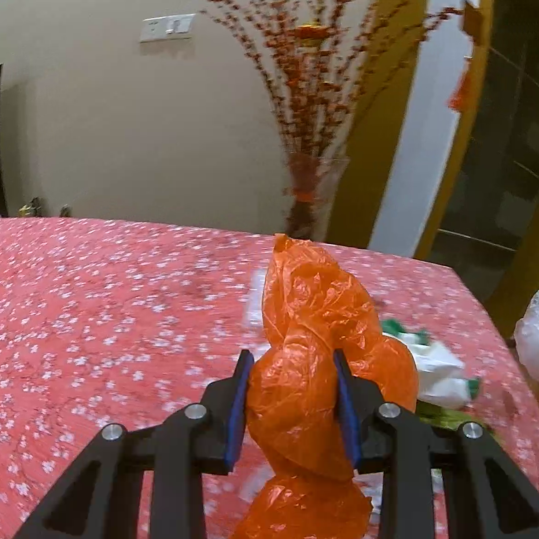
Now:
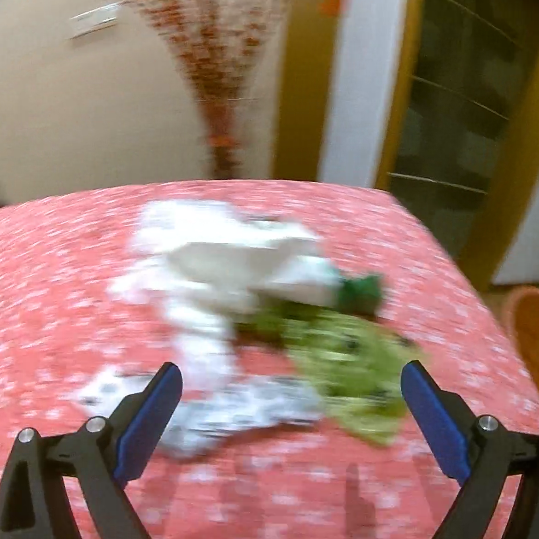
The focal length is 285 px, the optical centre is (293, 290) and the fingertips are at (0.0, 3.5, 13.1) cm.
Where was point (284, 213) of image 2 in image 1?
[380, 294]
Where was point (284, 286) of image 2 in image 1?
[432, 397]
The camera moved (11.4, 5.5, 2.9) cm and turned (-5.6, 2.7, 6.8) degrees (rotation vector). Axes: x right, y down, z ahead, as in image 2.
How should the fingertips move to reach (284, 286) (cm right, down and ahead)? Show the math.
Match in image 1: (432, 397)
Lens distortion: too large to triangulate
Depth ~ 17.5 cm
Right of the camera = (x - centre x) * depth / focal length = (284 - 293) * 17.5 / 285 = -0.6 cm
Down from the camera = (y - centre y) * depth / focal length = (286 - 290) * 17.5 / 285 = -0.2 cm
From the fingertips = (right, down, depth) - fingertips = (-0.6, -0.2, 17.5) - (0.0, 3.5, 13.1) = (-0.6, -3.7, 4.4) cm
If I closed now, would that point be between the fingertips? no
